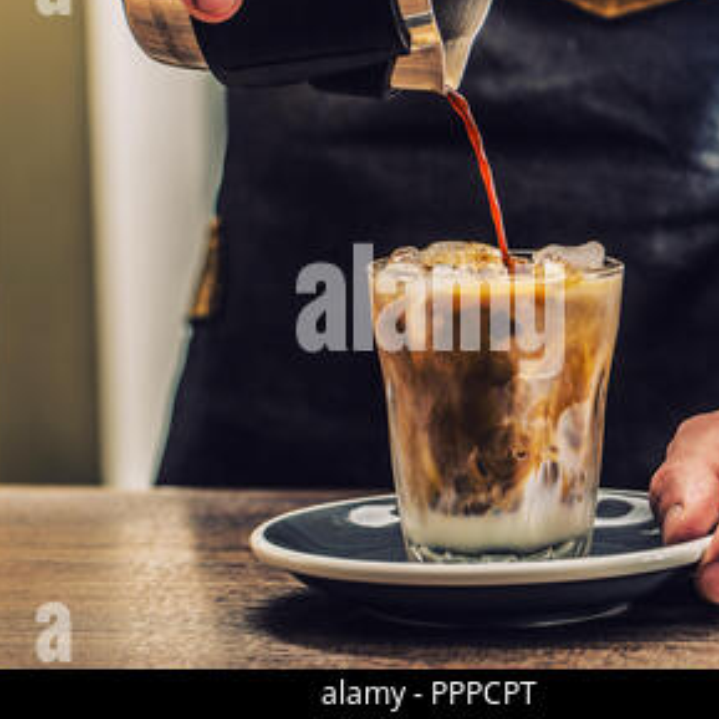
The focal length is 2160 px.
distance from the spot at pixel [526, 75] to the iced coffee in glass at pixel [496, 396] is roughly 308 millimeters
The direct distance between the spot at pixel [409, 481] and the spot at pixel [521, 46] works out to 314 millimeters.
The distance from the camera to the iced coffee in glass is 686 millimeters.
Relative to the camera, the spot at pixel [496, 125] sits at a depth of 961 millimeters.
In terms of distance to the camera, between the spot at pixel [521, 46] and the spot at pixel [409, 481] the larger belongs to the spot at pixel [521, 46].
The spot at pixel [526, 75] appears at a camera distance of 961 millimeters.
